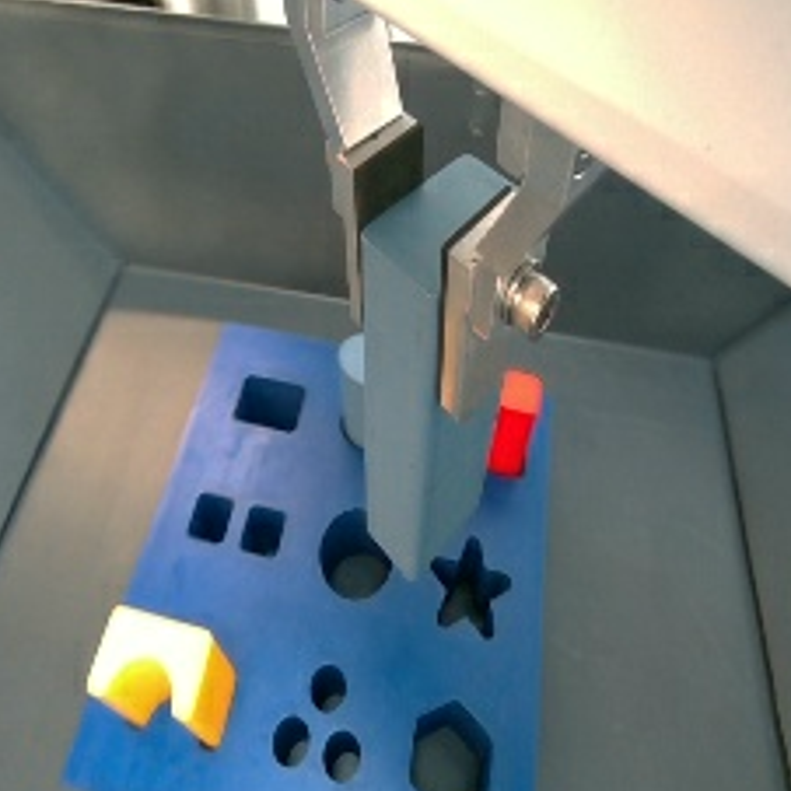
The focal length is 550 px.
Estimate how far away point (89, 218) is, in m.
0.452
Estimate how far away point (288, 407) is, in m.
0.380
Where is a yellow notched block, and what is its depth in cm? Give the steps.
Location: (145, 659)
Edge pixels: (95, 655), (233, 695)
Size in pixels = √((233 − 95)² + (695 − 655)²) = 144 px
True size ≈ 6.5 cm
Distance = focal length × true size / size in pixels = 550 × 6.5 / 144 = 24.8 cm
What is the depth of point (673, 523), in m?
0.381
